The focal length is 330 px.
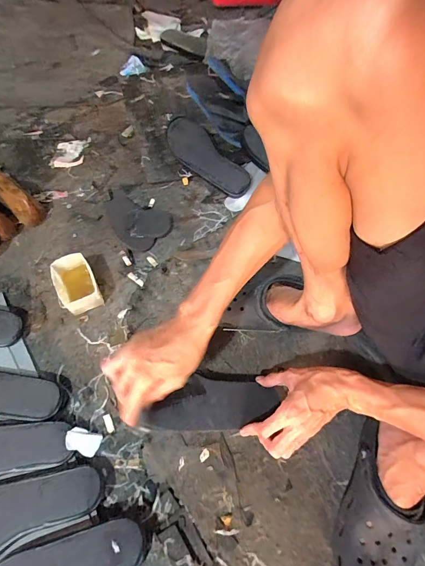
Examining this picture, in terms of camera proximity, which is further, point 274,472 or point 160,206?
point 160,206

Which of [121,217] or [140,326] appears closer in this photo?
[140,326]

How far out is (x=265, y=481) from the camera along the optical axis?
0.494 metres

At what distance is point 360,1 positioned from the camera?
16.0 centimetres

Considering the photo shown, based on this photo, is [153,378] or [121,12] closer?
[153,378]

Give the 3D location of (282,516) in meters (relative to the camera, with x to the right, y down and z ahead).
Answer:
(0.100, 0.335, 0.475)

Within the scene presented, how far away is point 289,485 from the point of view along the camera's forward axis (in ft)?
1.642

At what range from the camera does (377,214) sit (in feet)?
0.859

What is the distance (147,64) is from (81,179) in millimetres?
442

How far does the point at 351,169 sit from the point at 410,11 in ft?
0.306

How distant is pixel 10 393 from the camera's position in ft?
1.749

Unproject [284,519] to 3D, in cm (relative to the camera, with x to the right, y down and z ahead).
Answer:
(10.2, 33.7, 47.4)

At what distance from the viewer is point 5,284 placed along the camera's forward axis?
658mm

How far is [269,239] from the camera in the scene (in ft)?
1.424

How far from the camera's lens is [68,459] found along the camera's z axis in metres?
0.493

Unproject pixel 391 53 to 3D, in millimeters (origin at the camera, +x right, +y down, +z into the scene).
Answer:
(89, -115, 165)

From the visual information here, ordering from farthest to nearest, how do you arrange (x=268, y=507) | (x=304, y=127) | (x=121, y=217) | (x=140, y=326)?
(x=121, y=217) > (x=140, y=326) > (x=268, y=507) > (x=304, y=127)

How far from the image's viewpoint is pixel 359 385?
0.430 metres

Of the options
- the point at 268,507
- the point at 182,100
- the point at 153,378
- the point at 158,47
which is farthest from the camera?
the point at 158,47

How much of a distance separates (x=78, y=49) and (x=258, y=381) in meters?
1.097

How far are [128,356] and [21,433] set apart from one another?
23.1 cm

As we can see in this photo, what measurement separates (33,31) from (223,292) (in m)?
1.132
